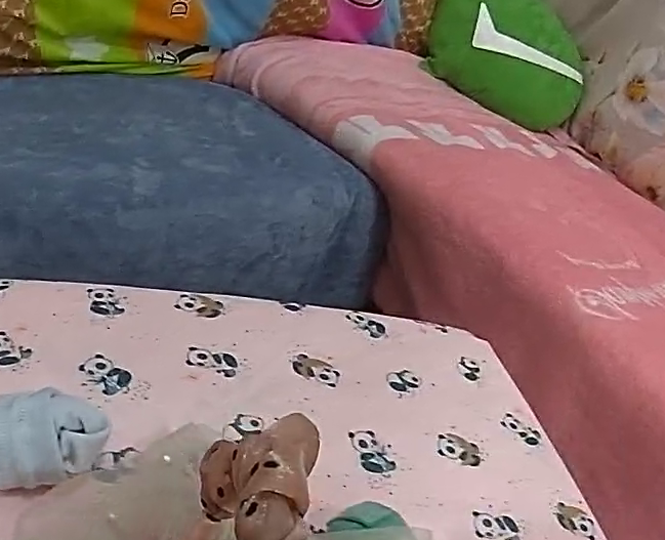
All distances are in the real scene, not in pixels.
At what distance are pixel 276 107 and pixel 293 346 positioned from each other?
59.8cm

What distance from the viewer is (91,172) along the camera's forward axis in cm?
61.9

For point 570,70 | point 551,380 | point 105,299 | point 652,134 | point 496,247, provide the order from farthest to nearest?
point 570,70
point 652,134
point 496,247
point 551,380
point 105,299

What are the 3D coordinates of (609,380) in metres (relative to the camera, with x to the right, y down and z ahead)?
(0.272, 0.097, 0.569)

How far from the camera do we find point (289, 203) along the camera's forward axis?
75.0 centimetres

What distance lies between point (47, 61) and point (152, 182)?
356 mm

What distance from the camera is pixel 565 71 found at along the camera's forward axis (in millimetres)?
1246

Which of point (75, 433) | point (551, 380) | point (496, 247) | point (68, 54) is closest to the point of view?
point (75, 433)

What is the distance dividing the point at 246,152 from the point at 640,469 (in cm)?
58.6

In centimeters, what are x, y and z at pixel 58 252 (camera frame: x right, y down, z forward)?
(-25.2, -2.4, 55.0)

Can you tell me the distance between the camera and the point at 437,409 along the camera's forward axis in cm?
45.7

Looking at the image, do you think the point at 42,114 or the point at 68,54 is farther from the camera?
the point at 68,54

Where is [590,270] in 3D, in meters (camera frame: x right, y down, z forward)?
(0.293, -0.010, 0.680)

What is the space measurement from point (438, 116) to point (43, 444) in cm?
86.1

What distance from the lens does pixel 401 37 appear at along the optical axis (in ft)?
4.042

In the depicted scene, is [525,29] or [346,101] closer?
[346,101]

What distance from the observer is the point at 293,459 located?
119 mm

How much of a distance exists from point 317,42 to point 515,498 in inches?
35.94

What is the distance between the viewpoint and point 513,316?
662mm

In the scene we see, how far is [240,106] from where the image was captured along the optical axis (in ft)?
3.086

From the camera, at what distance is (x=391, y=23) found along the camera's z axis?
1.190 meters

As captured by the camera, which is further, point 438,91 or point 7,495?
point 438,91

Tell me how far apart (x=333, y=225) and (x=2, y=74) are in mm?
522
